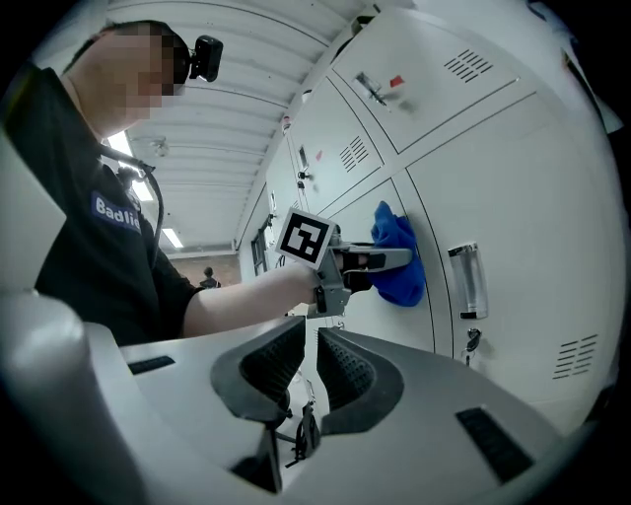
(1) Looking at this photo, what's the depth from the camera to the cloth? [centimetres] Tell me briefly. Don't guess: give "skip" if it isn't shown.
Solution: The depth is 20.1 centimeters.
